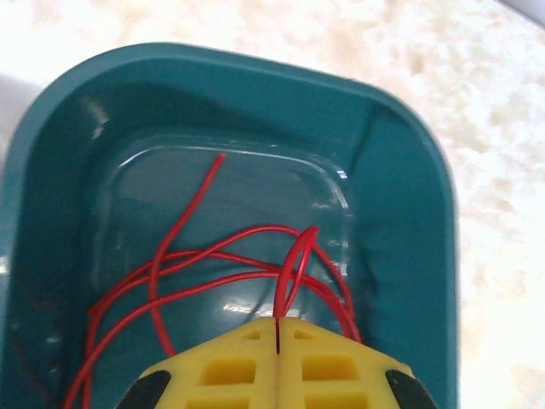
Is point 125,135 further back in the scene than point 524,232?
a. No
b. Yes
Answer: a. No
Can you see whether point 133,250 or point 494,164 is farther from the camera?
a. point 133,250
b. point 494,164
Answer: b. point 494,164
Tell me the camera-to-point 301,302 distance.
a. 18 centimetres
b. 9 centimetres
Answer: a. 18 centimetres
